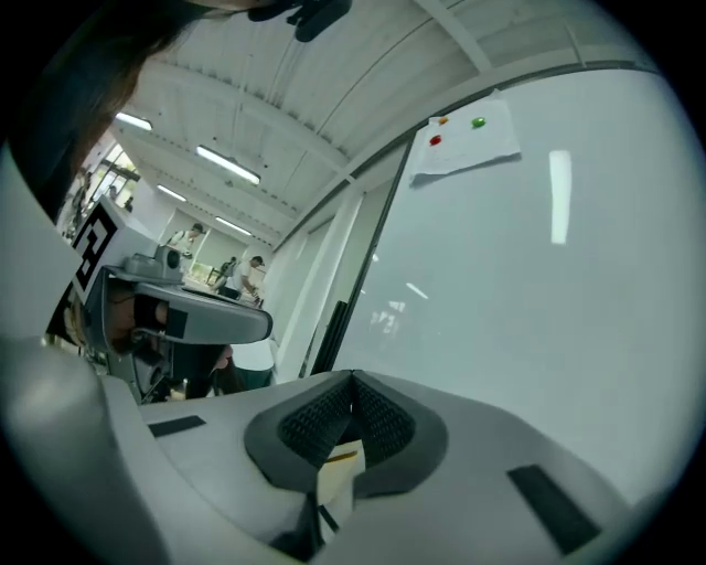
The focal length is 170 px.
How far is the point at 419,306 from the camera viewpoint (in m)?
0.175

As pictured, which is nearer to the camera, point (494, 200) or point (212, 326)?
point (212, 326)

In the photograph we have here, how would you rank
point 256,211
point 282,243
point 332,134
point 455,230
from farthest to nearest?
point 282,243
point 256,211
point 332,134
point 455,230

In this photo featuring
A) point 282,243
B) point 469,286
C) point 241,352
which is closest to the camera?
point 469,286

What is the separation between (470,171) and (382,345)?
0.901 feet

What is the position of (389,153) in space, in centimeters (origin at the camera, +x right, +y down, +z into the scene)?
(36.7, -128.2, 134.7)

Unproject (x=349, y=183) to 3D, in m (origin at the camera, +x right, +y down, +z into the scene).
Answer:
(-0.040, -1.291, 1.910)

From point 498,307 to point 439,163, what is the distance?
0.274 metres

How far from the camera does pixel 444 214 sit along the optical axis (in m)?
0.196

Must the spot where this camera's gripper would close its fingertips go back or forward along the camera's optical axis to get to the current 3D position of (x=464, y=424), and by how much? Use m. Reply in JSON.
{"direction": "back", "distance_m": 0.061}

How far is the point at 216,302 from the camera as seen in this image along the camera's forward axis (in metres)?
0.101

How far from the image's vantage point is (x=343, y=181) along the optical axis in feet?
6.461

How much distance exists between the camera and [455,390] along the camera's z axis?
0.111 m

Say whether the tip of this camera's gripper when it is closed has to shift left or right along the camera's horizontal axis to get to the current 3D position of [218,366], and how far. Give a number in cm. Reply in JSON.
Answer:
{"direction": "left", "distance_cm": 12.4}

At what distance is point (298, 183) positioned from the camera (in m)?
2.432

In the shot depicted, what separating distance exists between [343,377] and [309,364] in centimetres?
177.9

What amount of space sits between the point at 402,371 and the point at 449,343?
0.057 metres

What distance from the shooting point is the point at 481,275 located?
13.3 centimetres

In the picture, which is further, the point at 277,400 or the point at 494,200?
the point at 494,200

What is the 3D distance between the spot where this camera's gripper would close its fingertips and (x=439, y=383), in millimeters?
92

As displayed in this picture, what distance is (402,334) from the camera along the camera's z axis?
178 mm

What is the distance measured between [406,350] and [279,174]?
3.133 metres

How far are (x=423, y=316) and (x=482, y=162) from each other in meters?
0.236

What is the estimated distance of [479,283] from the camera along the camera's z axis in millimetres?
132

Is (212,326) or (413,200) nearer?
(212,326)

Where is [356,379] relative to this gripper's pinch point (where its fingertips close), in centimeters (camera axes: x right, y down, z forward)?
(1.0, 0.5, -1.2)

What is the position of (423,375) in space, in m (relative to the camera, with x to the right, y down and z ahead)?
(0.067, 0.085, 0.139)
